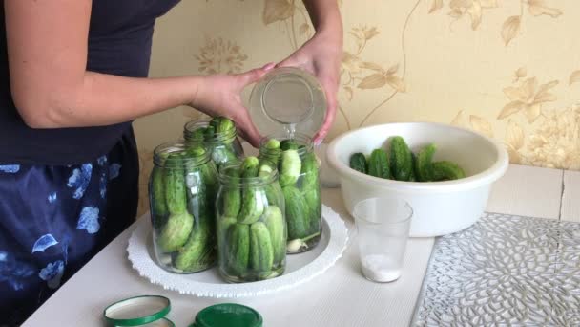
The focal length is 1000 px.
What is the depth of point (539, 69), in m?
1.72
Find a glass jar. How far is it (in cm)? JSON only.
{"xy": [183, 207], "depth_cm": 135.6}
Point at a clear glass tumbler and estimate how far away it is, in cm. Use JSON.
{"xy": [383, 236], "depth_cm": 139.3}
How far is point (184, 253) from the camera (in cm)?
136.6
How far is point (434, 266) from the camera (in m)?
1.43
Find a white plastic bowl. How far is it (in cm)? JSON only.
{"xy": [424, 195], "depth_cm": 145.0}
